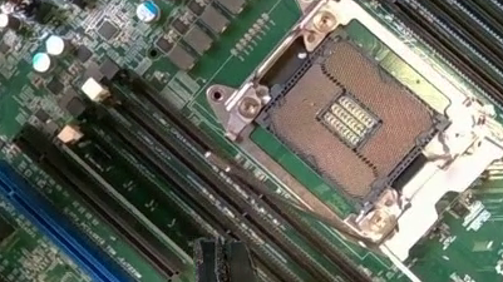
The CPU socket is approximately 5.9 centimeters in width.
